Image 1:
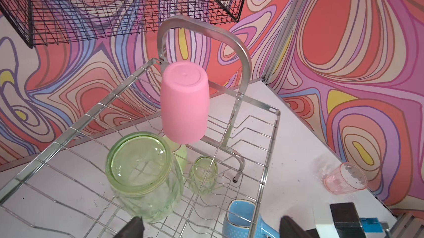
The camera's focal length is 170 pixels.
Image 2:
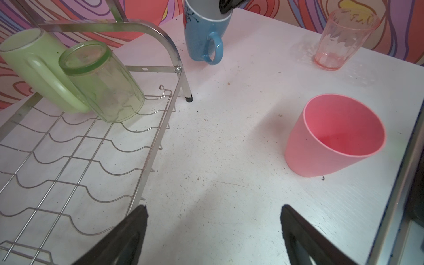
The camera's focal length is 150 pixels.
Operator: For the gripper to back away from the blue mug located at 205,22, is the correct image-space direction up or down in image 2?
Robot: down
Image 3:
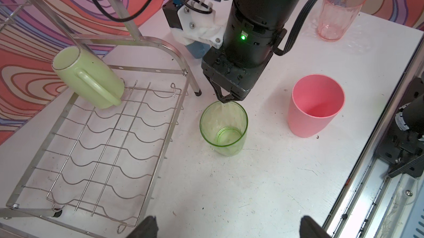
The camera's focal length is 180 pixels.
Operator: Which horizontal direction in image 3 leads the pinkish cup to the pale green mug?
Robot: left
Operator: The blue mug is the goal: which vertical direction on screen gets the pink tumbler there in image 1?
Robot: down
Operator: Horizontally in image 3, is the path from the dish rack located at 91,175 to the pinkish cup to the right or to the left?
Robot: right
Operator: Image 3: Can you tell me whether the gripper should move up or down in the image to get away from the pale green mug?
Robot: down
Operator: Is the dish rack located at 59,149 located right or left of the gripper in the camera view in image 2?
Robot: left
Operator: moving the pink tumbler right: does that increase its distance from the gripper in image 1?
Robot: no
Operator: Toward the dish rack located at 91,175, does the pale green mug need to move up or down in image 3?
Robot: down
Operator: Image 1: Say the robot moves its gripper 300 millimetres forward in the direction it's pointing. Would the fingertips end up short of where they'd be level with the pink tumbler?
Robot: no
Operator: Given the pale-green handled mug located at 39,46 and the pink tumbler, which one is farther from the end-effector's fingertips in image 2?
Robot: pale-green handled mug
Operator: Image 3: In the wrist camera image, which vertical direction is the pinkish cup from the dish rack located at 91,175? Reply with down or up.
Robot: up
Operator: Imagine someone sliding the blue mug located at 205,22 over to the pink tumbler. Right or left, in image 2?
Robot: right
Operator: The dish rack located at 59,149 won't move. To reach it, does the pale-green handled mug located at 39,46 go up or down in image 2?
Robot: down
